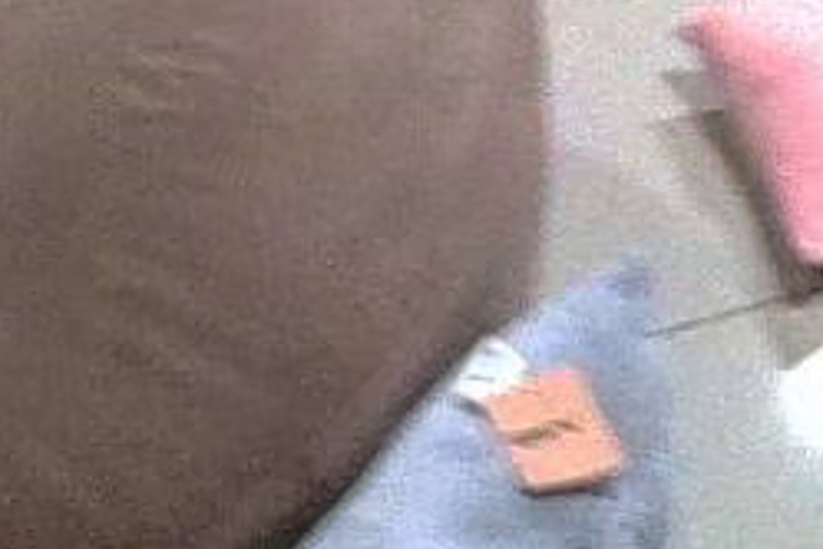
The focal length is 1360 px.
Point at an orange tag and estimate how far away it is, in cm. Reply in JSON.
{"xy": [553, 431], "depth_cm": 53.1}
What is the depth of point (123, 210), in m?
0.61
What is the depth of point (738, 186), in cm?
107.1
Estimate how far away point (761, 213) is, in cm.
104.7
